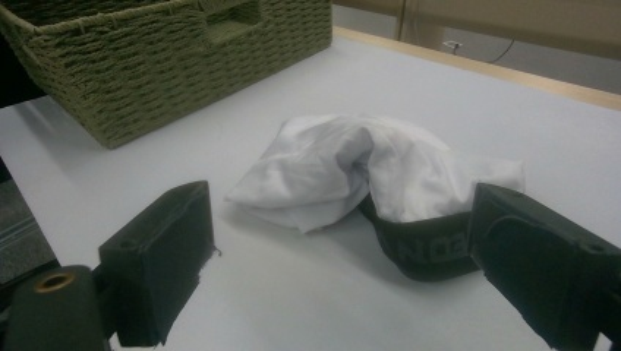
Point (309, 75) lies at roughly 17.9 in from the camera.
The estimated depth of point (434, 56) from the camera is 21.5 in.
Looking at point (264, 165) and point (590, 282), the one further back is point (264, 165).
